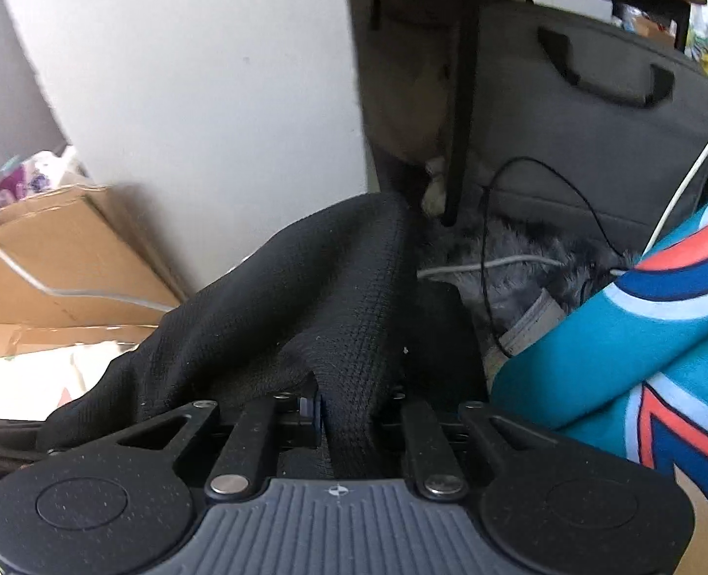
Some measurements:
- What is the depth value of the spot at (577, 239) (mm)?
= 430
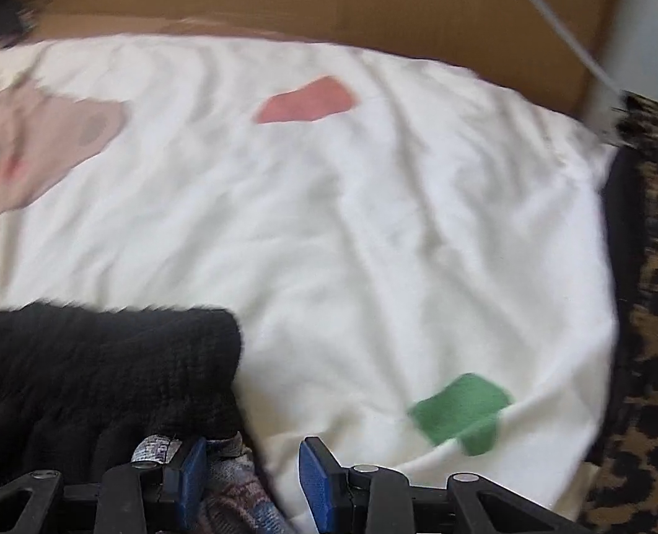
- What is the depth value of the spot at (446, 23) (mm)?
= 348
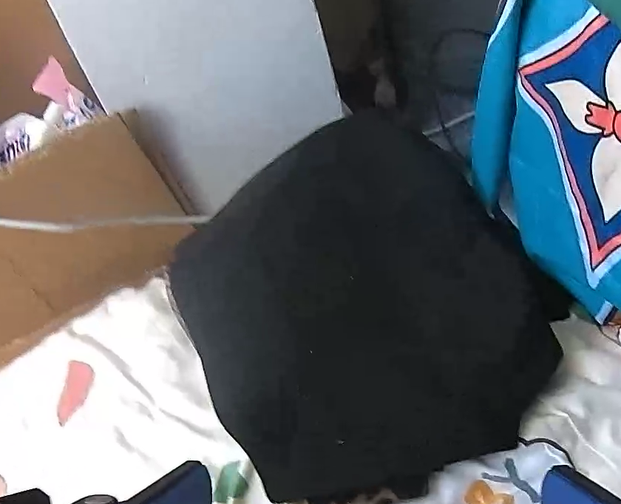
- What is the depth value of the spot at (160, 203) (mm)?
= 584
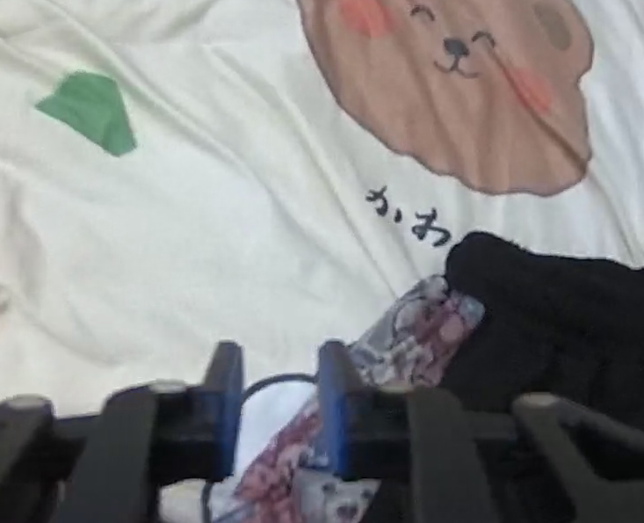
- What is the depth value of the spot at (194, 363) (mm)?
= 267
